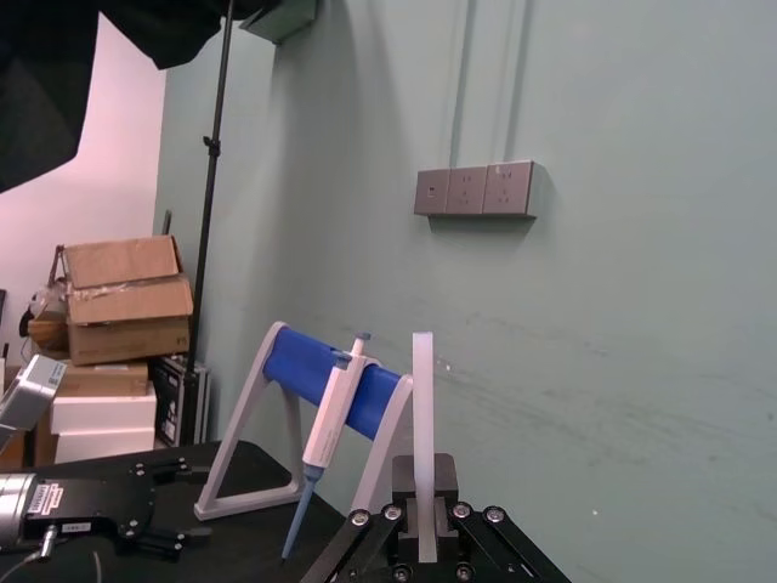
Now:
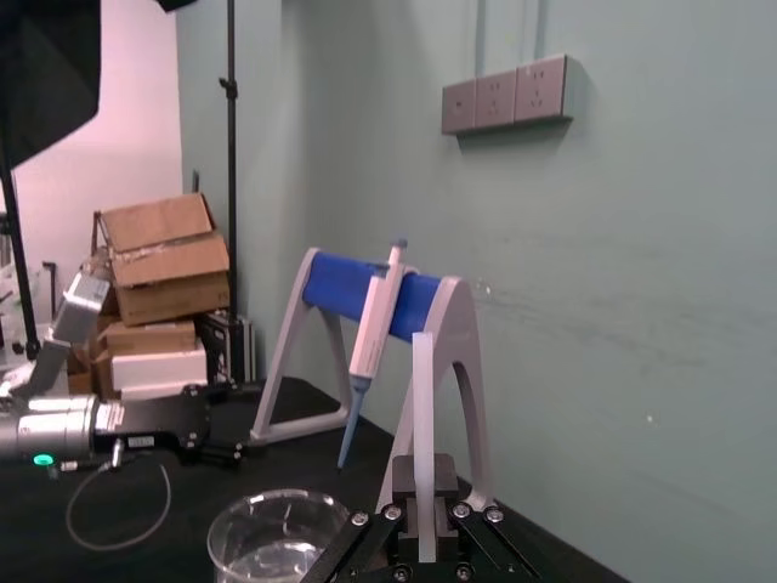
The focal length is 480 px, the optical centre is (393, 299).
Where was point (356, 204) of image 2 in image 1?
[326, 267]
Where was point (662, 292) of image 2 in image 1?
[610, 390]
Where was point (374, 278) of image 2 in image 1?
[335, 369]
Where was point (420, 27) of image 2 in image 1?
[402, 112]
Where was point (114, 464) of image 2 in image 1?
[44, 554]
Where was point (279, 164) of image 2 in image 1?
[254, 218]
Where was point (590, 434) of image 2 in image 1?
[537, 523]
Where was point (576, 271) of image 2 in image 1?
[531, 360]
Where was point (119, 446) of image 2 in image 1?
[52, 533]
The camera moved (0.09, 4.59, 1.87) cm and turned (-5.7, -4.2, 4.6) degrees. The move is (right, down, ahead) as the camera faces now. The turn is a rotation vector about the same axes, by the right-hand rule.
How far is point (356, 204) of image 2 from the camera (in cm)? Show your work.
Match in image 1: (326, 267)
Lens distortion: small
Corrected for the turn = (326, 267) rotated by (5.7, 4.2, -4.6) degrees = (357, 223)
Disparity in y = 223 − 204 = 19 px
Pixels from centre = 223 − 299 = -76 px
Depth = (focal length × move down − pixels from centre × move ahead) ÷ disparity = (480 × 4.59 − (-76) × 1.87) ÷ 19 = (2203.2 − (-142.12)) ÷ 19 = 2345.32 ÷ 19 = 123.4 cm
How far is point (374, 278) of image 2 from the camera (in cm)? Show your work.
Match in image 1: (335, 369)
Lens distortion: small
Corrected for the turn = (335, 369) rotated by (5.7, 4.2, -4.6) degrees = (375, 323)
Disparity in y = 323 − 278 = 45 px
Pixels from centre = 323 − 299 = 24 px
Depth = (focal length × move down − pixels from centre × move ahead) ÷ disparity = (480 × 4.59 − 24 × 1.87) ÷ 45 = (2203.2 − 44.88) ÷ 45 = 2158.32 ÷ 45 = 48.0 cm
